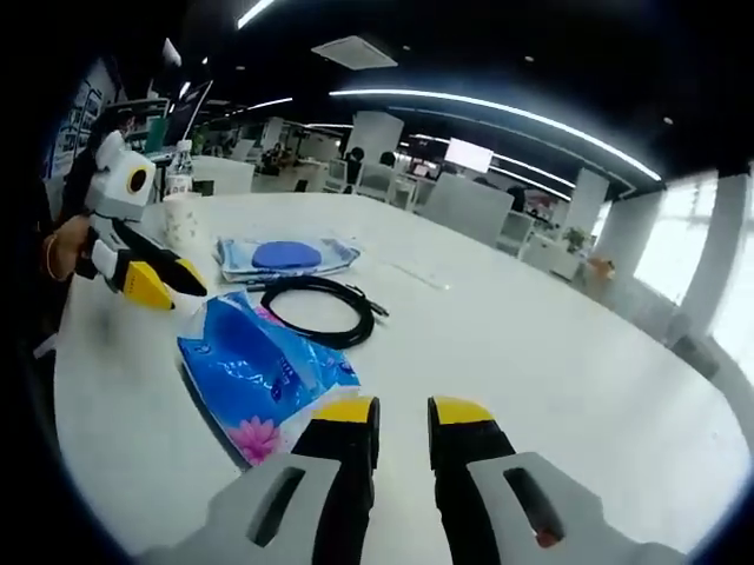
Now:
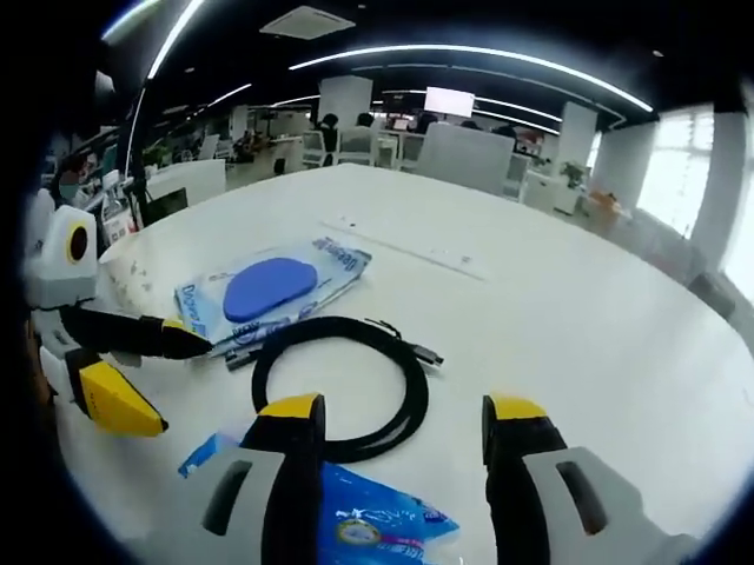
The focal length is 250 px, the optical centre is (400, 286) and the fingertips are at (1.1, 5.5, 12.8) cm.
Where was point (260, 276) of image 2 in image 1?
[281, 248]
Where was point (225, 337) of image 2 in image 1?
[251, 271]
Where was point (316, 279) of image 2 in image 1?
[320, 260]
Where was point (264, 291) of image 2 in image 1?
[282, 256]
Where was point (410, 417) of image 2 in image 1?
[357, 335]
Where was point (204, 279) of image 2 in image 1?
[240, 240]
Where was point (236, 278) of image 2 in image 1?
[263, 245]
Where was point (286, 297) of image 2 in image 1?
[298, 263]
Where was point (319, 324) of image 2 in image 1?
[314, 280]
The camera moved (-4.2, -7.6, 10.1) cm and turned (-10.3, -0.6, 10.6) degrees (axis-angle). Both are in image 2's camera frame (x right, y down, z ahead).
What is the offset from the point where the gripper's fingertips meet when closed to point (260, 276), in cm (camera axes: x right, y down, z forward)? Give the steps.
Same point in image 1: (281, 248)
Lens distortion: significant, but it mostly cancels in the depth
Without the rotation = (281, 248) rotated by (10.3, 0.6, -10.6) degrees = (271, 224)
Shift in y = 224 − 276 = -52 px
Pixels from centre = 224 − 286 = -62 px
Depth = (focal length × move down − pixels from centre × move ahead) ÷ shift = (250 × (-7.6) − (-62) × 10.1) ÷ (-52) = (-1900 − (-626.2)) ÷ (-52) = -1273.8 ÷ (-52) = 24.5 cm
Right of the camera ≈ -15.5 cm
Down from the camera ≈ -1.2 cm
From the fingertips = (right, down, depth) − fingertips = (-15.5, -1.2, 24.5) − (1.1, 5.5, 12.8) = (-16.6, -6.7, 11.7) cm
Between the fingers? no
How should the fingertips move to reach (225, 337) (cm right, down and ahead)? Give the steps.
Same point in image 1: (251, 271)
Lens distortion: too large to triangulate
Depth by eye ≈ 17.3 cm
Right of the camera ≈ -15.1 cm
Down from the camera ≈ 4.3 cm
From the fingertips = (right, down, depth) − fingertips = (-15.1, 4.3, 17.3) − (1.1, 5.5, 12.8) = (-16.2, -1.2, 4.5) cm
Between the fingers? no
